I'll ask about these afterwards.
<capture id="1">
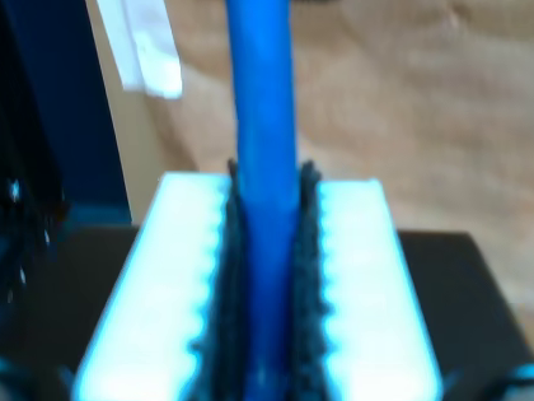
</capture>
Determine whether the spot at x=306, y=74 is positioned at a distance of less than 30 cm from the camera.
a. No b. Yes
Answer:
a
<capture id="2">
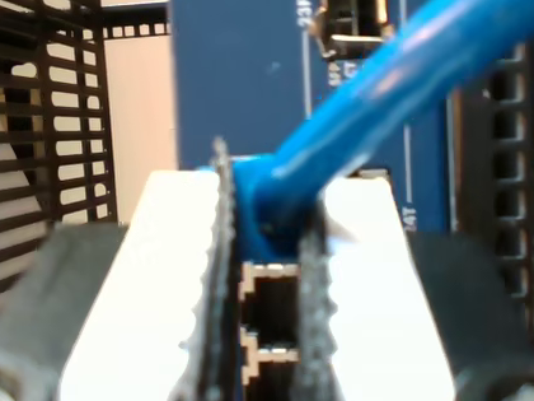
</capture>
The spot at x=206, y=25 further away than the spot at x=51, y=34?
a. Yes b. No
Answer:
b
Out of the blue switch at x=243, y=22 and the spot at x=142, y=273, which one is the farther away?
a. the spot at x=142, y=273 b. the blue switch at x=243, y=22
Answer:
b
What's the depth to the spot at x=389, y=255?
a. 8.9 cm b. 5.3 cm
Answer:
a
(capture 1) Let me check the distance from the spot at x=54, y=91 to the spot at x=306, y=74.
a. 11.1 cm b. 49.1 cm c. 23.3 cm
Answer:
c
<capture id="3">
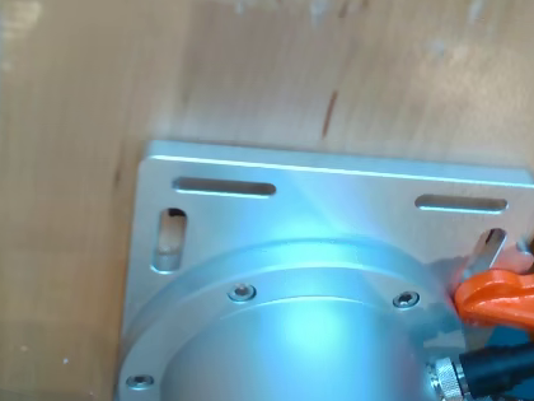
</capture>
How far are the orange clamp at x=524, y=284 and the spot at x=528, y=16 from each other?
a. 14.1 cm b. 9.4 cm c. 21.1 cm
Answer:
b
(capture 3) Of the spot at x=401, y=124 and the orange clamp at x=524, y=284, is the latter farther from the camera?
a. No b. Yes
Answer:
b
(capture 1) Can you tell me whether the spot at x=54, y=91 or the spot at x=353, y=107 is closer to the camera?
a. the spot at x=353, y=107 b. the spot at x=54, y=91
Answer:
a
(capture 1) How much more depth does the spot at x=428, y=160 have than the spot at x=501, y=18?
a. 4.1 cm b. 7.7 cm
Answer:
b
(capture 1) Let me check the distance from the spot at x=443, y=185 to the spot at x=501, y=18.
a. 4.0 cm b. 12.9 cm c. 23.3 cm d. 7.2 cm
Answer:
b
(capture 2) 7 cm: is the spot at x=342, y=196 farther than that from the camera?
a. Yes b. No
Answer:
a
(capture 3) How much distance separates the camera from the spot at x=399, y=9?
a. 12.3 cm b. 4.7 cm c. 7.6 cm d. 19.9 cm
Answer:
d
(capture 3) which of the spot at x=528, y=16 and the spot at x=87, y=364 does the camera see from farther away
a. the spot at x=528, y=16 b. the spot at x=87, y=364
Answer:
b
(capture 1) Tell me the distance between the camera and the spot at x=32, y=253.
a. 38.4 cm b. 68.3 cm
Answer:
b
